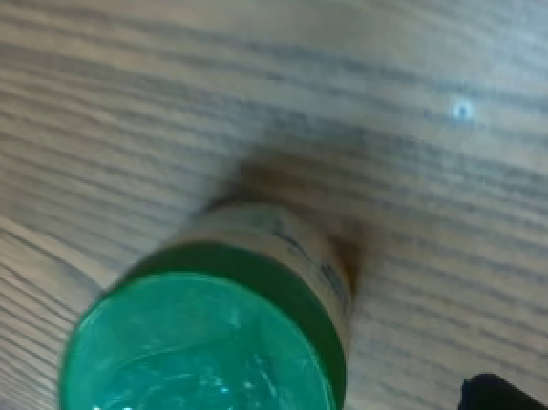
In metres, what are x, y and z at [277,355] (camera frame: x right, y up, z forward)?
(0.001, -0.032, 0.135)

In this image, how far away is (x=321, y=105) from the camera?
20.8cm

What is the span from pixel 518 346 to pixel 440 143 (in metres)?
0.073

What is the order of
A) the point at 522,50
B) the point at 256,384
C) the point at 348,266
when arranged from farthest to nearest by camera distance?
the point at 348,266 > the point at 522,50 > the point at 256,384

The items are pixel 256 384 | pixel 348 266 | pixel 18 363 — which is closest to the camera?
pixel 256 384

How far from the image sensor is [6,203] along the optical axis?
232 mm

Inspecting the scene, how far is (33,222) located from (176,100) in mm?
74

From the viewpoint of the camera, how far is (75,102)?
22.0 centimetres

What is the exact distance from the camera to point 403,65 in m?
0.202

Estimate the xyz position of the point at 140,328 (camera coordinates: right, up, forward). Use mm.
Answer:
(-30, -28, 138)

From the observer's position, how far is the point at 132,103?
0.217 m

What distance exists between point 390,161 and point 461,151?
23 millimetres

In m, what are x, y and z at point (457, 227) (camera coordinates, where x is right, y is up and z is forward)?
(0.060, -0.007, 0.209)

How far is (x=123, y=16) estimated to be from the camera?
0.212 meters

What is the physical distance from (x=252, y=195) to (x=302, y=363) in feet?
0.300

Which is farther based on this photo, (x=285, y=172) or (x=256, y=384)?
(x=285, y=172)

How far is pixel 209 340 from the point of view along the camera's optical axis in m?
0.136

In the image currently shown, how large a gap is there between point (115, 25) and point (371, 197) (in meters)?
0.107

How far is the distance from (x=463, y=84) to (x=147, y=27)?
10.8cm

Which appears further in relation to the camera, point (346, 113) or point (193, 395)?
point (346, 113)

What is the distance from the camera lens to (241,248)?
0.497 feet

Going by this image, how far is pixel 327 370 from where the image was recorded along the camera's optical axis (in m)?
0.136

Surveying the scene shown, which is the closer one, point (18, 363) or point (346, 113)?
point (346, 113)
